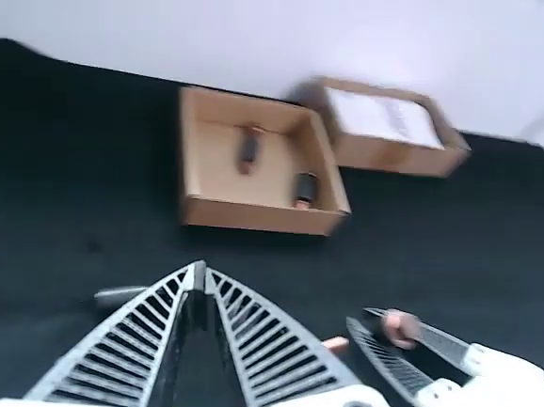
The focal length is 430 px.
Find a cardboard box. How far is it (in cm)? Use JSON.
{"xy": [258, 213], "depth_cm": 40.5}
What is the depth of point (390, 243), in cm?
49.5
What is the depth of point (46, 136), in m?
0.400
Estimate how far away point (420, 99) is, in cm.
63.6
